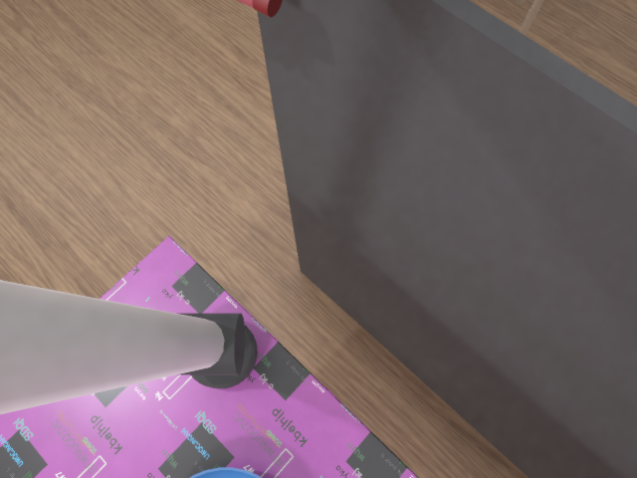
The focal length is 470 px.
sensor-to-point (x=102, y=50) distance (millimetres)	1973
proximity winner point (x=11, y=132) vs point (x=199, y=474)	point (x=199, y=474)
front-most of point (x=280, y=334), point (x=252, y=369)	point (x=252, y=369)
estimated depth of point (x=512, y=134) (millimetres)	414
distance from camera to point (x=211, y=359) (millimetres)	513
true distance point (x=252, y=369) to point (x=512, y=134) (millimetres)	461
